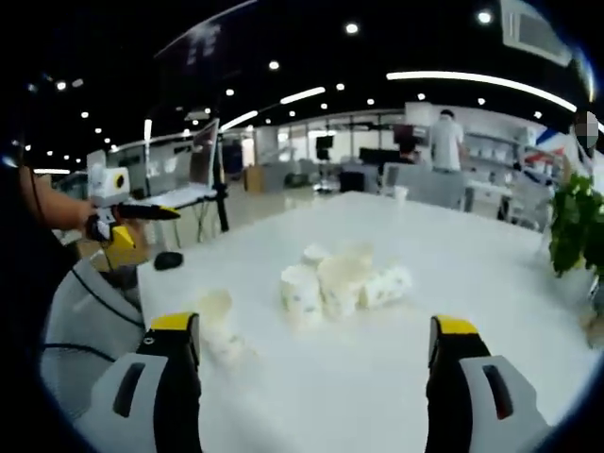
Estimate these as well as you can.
How wide does the hand have to open to take the white paper cup at pixel (x=300, y=292), in cm?
That'd be about 5.4 centimeters.

